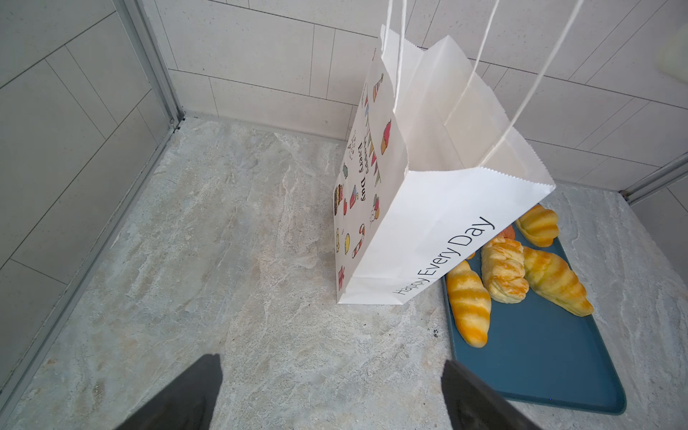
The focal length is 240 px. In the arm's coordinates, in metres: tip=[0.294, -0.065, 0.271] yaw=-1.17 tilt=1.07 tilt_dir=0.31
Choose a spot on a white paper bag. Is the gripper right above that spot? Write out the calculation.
White paper bag: at (421, 205)
Spot straight below the gripper: (297, 392)
Gap right in the image ≈ 0.076 m
Gap up in the image ≈ 0.106 m
Image right, in the arm's axes = (cos(yaw), sin(yaw)) = (cos(-1.17), sin(-1.17)) = (0.390, -0.921)
Image up, in the arm's axes = (-sin(yaw), cos(yaw)) = (0.921, 0.390)
Move = gap right × image right + gap up × image up = 0.076 × (0.390, -0.921) + 0.106 × (0.921, 0.390) = (0.127, -0.029) m
New position = tip + move = (0.294, -0.065) + (0.127, -0.029) = (0.421, -0.094) m
Length of the move = √(0.127² + (-0.029)²) = 0.130 m
Lined up (within 0.02 m)? 0.130 ≥ 0.02, so no
